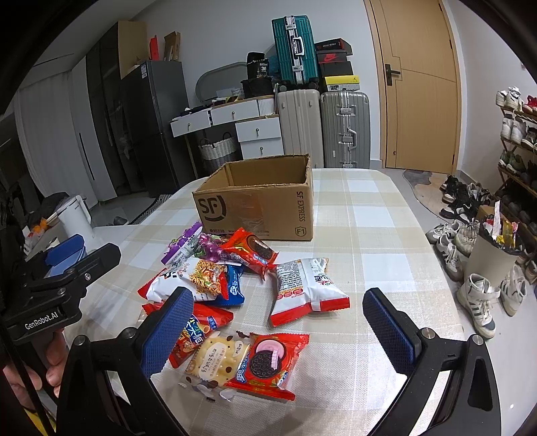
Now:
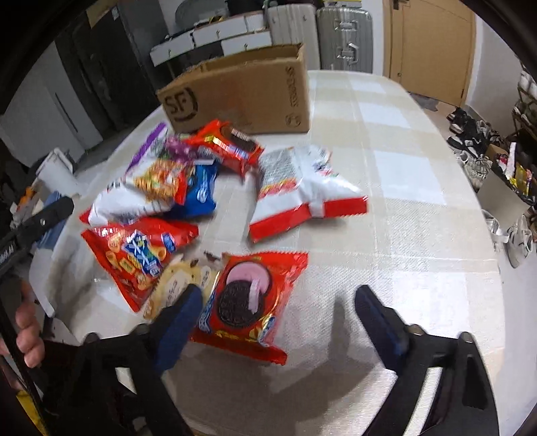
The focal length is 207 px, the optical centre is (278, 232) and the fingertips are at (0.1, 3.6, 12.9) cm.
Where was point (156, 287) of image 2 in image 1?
[197, 351]
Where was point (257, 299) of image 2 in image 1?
[277, 361]
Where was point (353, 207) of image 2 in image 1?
[340, 304]
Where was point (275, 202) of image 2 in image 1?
[288, 301]
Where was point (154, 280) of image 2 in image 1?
[197, 346]
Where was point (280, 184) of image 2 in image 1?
[292, 290]
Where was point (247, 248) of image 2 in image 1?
[266, 330]
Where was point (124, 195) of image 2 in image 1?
[178, 284]
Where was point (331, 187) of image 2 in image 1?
[326, 292]
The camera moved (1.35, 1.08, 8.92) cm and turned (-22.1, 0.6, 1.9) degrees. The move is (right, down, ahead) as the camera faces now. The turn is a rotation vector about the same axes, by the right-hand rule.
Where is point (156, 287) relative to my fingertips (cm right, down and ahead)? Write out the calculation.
Match in image 1: (197, 351)
Lens distortion: too large to triangulate
Depth by eye: about 15.9 cm
Right of the camera: about -11.0 cm
Down from the camera: about 4.9 cm
From the fingertips = (right, down, depth) - fingertips = (-11.0, 4.9, 15.9) - (0.1, 3.6, 12.9) = (-11.1, 1.3, 3.0) cm
Between the fingers? no
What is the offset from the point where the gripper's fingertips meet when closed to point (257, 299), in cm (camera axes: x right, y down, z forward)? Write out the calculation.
Match in image 1: (277, 361)
Lens distortion: too large to triangulate
Depth by eye: about 13.1 cm
Right of the camera: about -1.3 cm
Down from the camera: about 4.4 cm
From the fingertips = (right, down, depth) - fingertips = (-1.3, 4.4, 13.1) - (0.1, 3.6, 12.9) = (-1.4, 0.8, 0.2) cm
Between the fingers? yes
